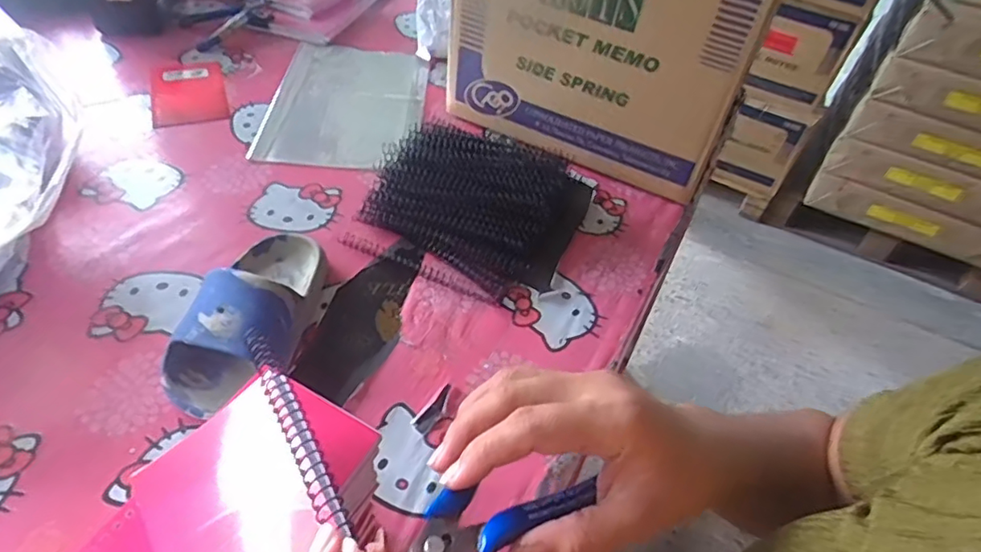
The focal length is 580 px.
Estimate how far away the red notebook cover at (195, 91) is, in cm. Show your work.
Opposite edges: (150, 96), (227, 96)
Actual size parallel to the image plane ≈ 9.1 cm
Size in the image = 227 - 150 = 77 px
Distance = focal length * actual size / size in the image = 580 * 9.1 / 77 = 68.5 cm
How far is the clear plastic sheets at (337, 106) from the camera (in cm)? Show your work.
Opposite edges: (265, 113), (423, 113)
Actual size parallel to the image plane ≈ 19.3 cm
Size in the image = 423 - 265 = 158 px
Distance = focal length * actual size / size in the image = 580 * 19.3 / 158 = 70.8 cm
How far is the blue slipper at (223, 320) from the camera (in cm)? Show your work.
Opposite edges: (300, 234), (194, 416)
Actual size parallel to the image plane ≈ 16.2 cm
Size in the image = sqrt((300 - 194)^2 + (416 - 234)^2) = 211 px
Distance = focal length * actual size / size in the image = 580 * 16.2 / 211 = 44.5 cm
